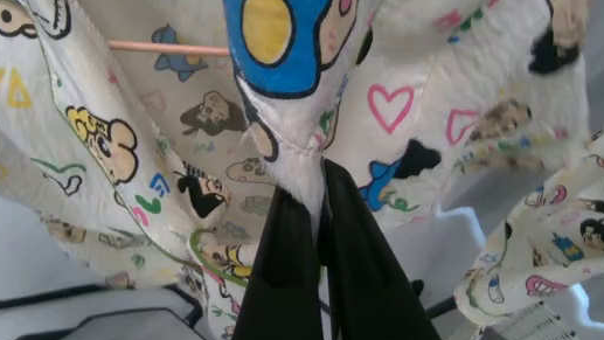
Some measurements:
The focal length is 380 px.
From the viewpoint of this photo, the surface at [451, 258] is 1.308 m away.
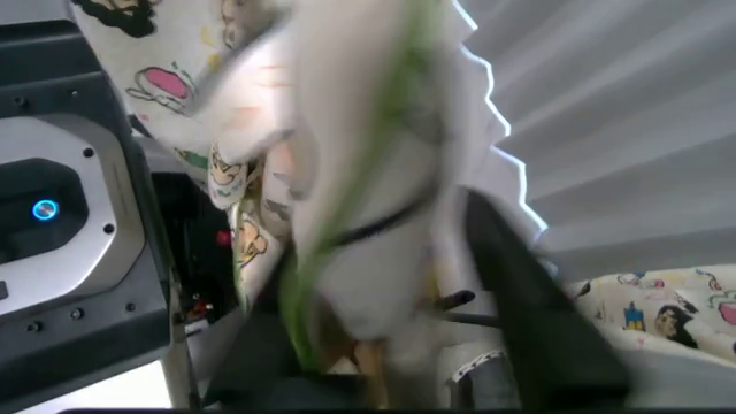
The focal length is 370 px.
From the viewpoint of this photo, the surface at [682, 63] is 0.913 m away.
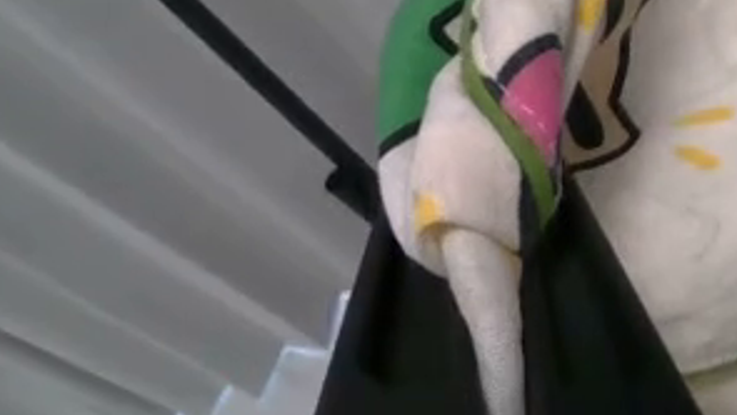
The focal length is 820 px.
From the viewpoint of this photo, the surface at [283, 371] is 1.804 m away.
